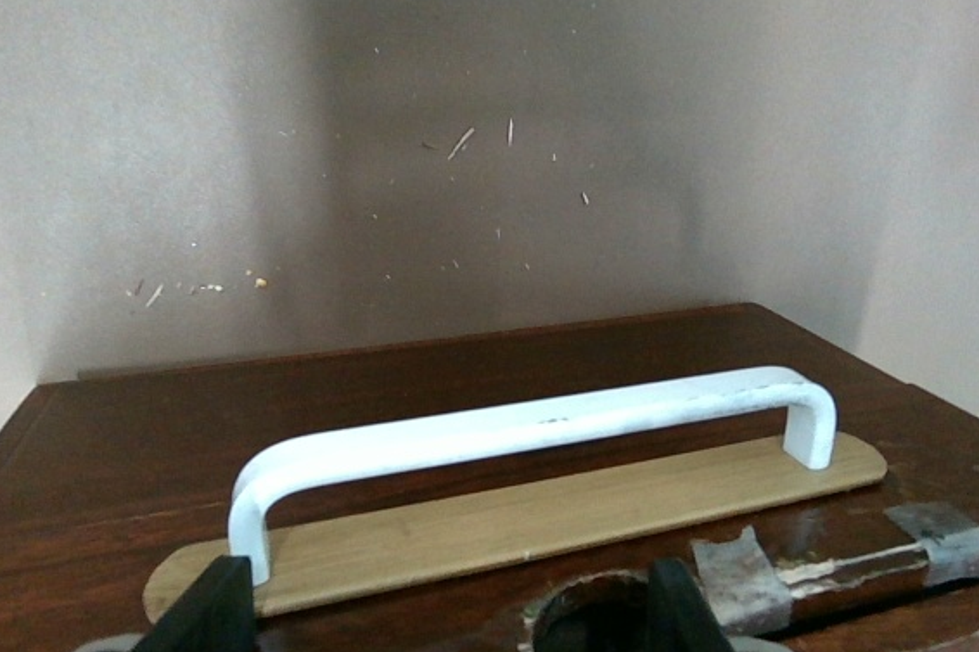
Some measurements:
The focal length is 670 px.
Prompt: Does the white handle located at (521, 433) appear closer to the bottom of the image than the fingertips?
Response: No.

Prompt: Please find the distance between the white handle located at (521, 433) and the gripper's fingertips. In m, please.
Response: I'd put it at 0.042 meters.

